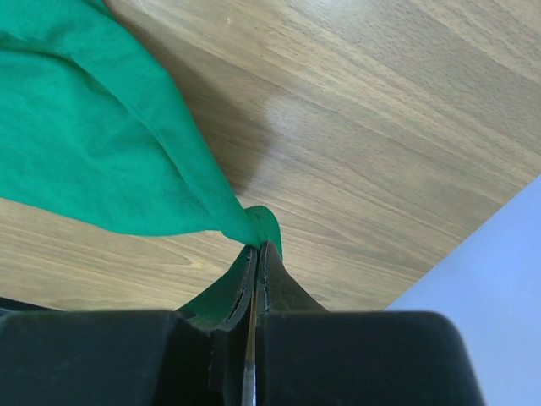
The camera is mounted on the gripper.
Of the spot at pixel (126, 203) and the spot at pixel (489, 29), which one is farther from the camera?
the spot at pixel (126, 203)
If I drew a straight line from the spot at pixel (447, 73) to the spot at pixel (294, 205), how long would it be? No need to be exact.
~13 cm
What's the distance from my viewpoint to the spot at pixel (64, 48)? No need to be exact.
~17 cm
